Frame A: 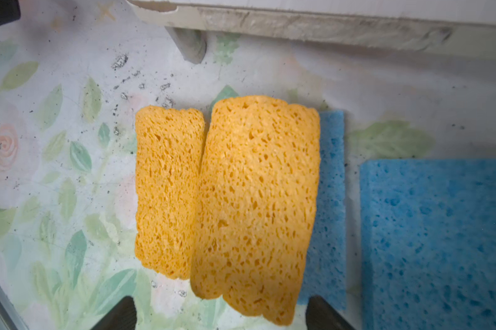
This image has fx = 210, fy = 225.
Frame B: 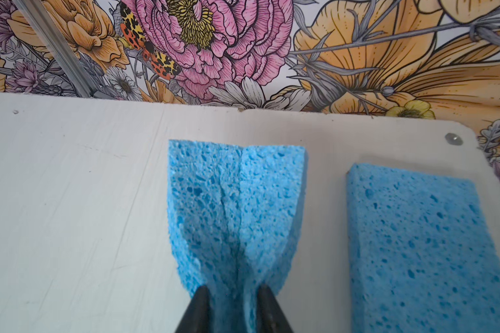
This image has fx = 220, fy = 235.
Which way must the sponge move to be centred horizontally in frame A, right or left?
right
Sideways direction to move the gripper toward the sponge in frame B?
right
